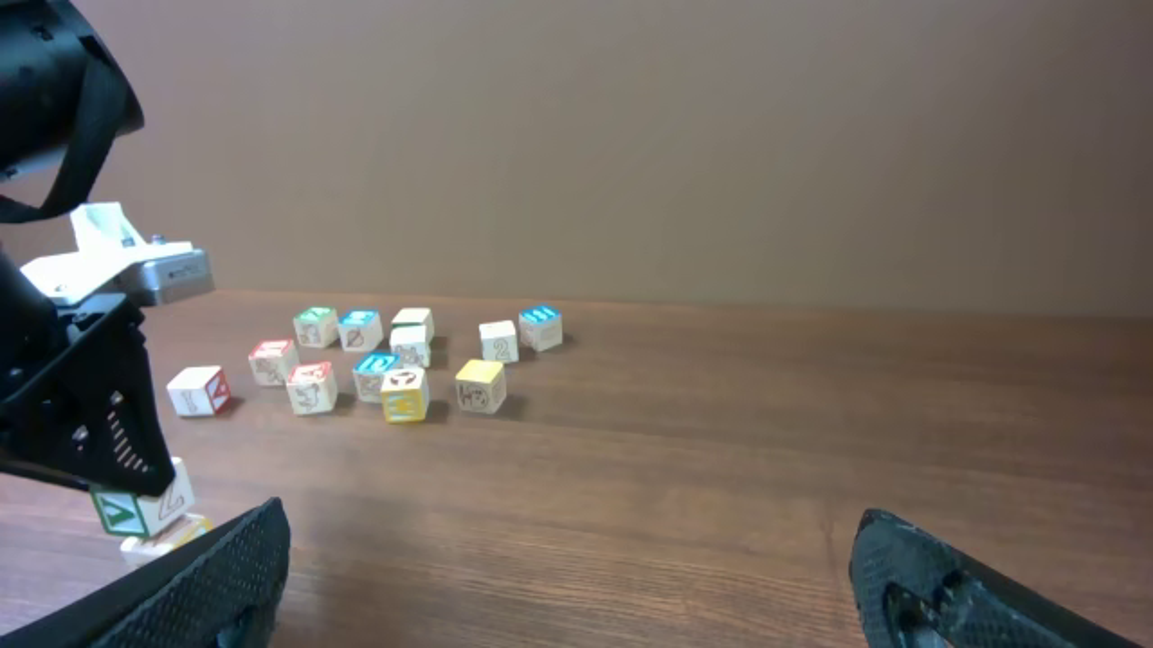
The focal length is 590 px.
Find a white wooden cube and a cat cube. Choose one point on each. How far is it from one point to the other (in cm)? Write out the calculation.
White wooden cube: at (199, 387), depth ≈ 46.0 cm
Cat cube: at (481, 389), depth ≈ 44.8 cm
Difference in the image plane ≈ 22.7 cm
Depth difference = 46.0 − 44.8 = 1.2 cm
Total distance = √(difference in the image plane² + depth difference²) = √(22.7² + 1.2²) = 22.7 cm
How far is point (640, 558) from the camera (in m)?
0.320
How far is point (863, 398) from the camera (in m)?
0.447
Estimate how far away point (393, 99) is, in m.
0.593
